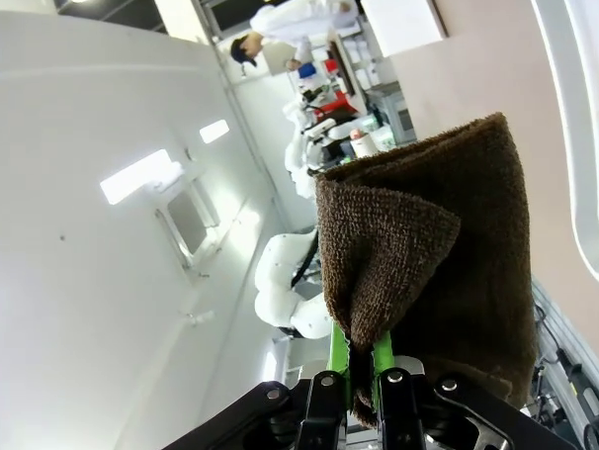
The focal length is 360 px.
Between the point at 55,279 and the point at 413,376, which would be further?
the point at 55,279

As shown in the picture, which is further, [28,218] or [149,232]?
[149,232]

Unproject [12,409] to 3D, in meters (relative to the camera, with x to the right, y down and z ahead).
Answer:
(-1.152, 0.740, 0.971)

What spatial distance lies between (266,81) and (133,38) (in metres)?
2.684

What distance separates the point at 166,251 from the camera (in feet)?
8.251

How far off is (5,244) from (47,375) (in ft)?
2.023

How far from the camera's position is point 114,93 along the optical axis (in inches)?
95.64

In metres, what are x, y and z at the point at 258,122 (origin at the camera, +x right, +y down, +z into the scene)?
(-0.634, -1.608, 5.456)

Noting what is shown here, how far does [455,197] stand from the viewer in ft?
0.371

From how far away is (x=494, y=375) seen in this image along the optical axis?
0.412 ft

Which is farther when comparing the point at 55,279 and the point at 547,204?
the point at 55,279

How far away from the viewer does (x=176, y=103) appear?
3473 mm

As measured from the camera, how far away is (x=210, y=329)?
2700 millimetres

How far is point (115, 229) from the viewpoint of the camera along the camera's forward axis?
2051 millimetres

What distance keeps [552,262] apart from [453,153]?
1.261 feet

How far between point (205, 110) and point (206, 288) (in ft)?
7.679

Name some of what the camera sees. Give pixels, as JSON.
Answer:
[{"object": "cloth", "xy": [443, 262]}]

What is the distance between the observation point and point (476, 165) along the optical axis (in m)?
0.110
